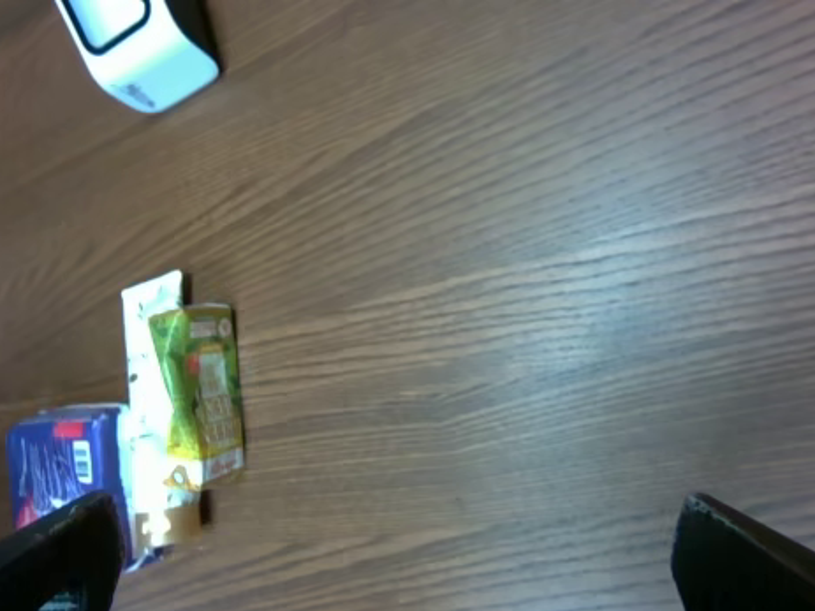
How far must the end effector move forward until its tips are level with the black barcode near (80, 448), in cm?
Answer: 29.2 centimeters.
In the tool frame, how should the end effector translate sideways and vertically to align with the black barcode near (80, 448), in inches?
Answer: 9.9 inches to the left / 8.4 inches down.
